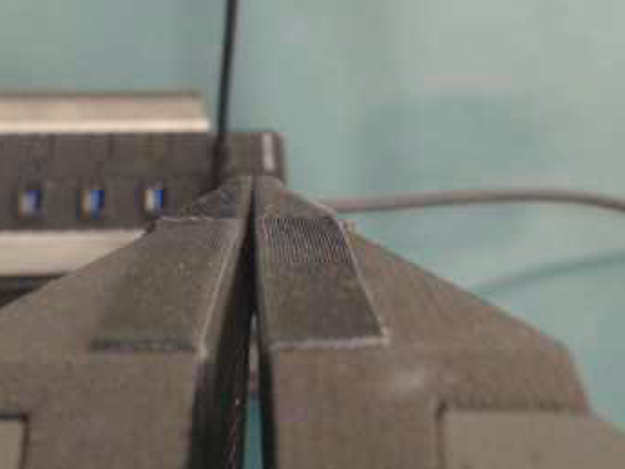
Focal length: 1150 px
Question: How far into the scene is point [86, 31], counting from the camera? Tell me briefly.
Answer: 0.498 metres, roughly.

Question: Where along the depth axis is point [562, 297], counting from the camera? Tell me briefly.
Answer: Its depth is about 0.426 metres.

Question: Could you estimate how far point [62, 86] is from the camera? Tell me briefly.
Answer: 0.476 metres.

